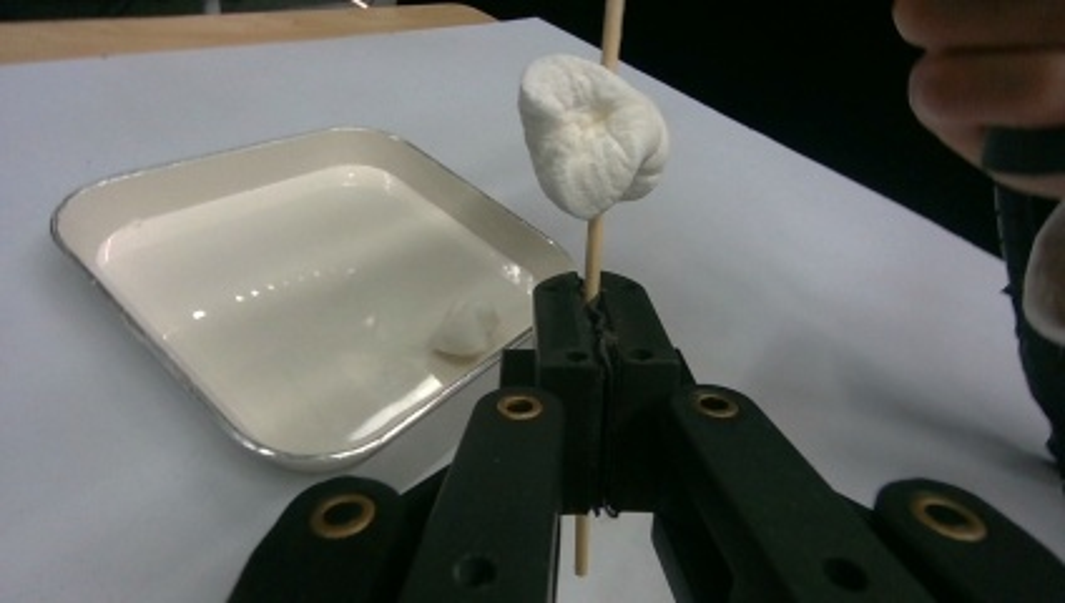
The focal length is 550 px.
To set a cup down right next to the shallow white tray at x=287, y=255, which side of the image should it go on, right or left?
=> left
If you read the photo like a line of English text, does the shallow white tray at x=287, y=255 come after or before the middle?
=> before
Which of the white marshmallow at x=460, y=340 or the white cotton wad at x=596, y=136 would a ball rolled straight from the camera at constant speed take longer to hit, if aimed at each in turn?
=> the white marshmallow
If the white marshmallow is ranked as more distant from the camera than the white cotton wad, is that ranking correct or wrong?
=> correct
